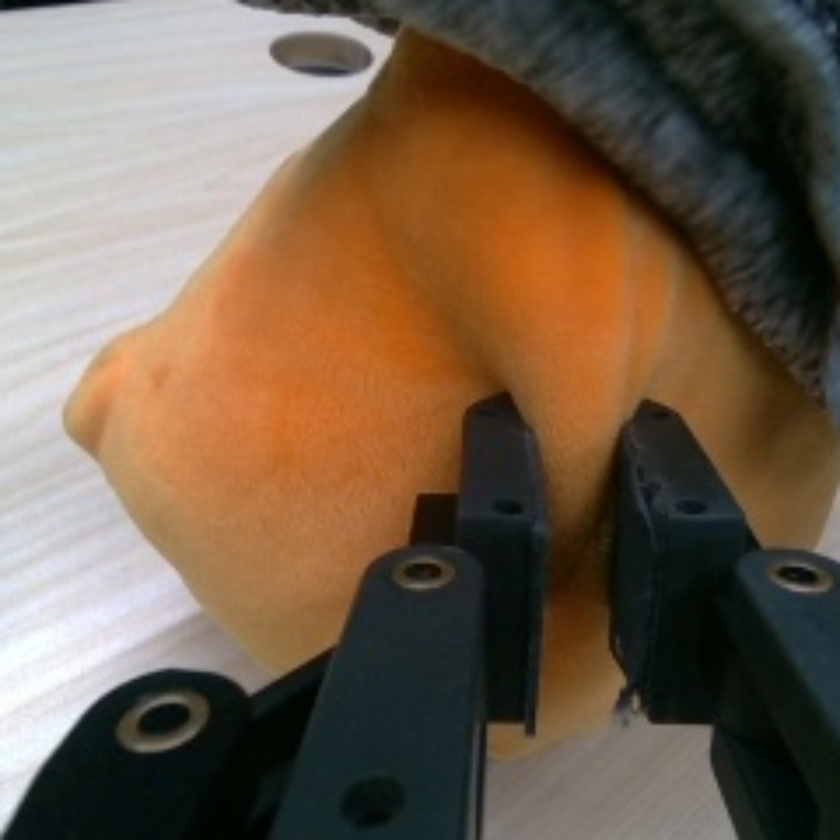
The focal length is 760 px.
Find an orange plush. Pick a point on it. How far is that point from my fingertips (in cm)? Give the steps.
Where the fingertips would meet: at (565, 471), depth ≈ 11.4 cm
Orange plush: at (446, 267), depth ≈ 11.5 cm
Forward = object depth − fingertip depth = 11.5 − 11.4 = 0.1 cm
Right of the fingertips ≈ -1.8 cm
Down from the fingertips ≈ -3.1 cm
Straight-line distance = √(forward² + right² + down²) = √(0.1² + (-1.8)² + (-3.1)²) = 3.6 cm
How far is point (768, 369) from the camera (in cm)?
10.7
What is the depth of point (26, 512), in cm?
18.7
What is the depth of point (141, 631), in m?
0.173
